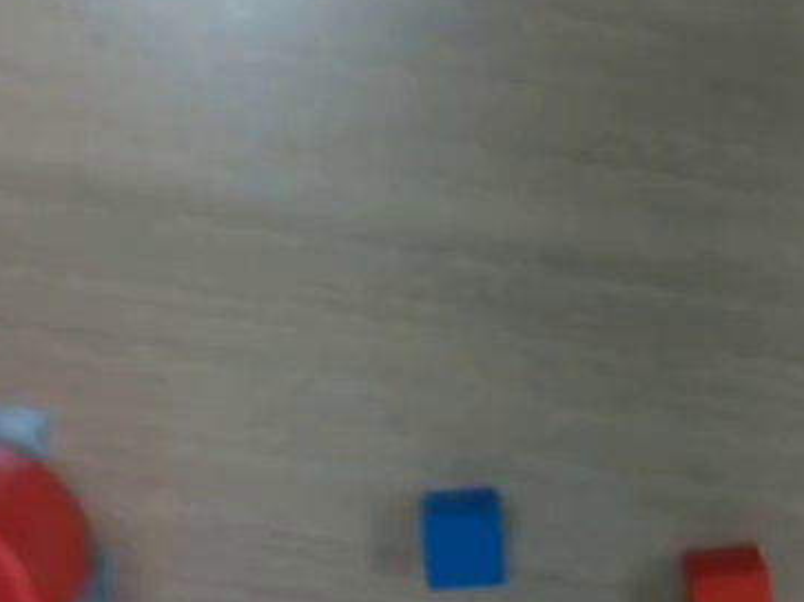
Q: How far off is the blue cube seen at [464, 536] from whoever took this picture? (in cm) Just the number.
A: 43.5
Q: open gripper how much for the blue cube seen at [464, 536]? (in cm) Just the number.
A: 2.7
